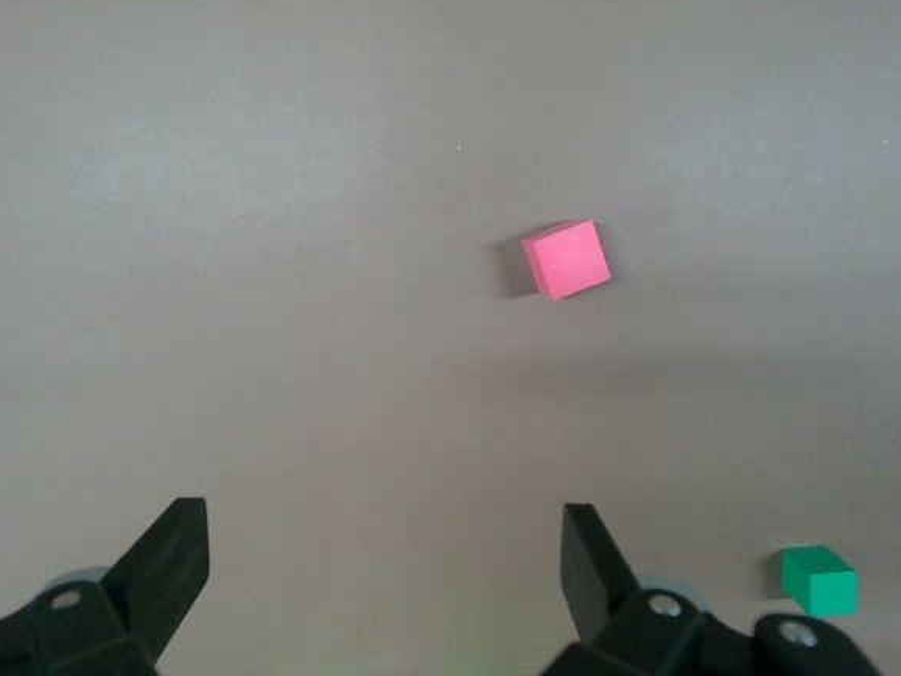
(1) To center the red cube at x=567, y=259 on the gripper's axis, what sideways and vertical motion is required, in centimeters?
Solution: 14.4 cm to the right, 7.3 cm up
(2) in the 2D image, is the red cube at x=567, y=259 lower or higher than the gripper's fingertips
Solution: higher
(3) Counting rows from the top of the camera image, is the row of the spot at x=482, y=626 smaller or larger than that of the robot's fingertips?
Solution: larger
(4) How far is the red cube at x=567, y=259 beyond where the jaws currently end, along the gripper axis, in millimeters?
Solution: approximately 409 mm
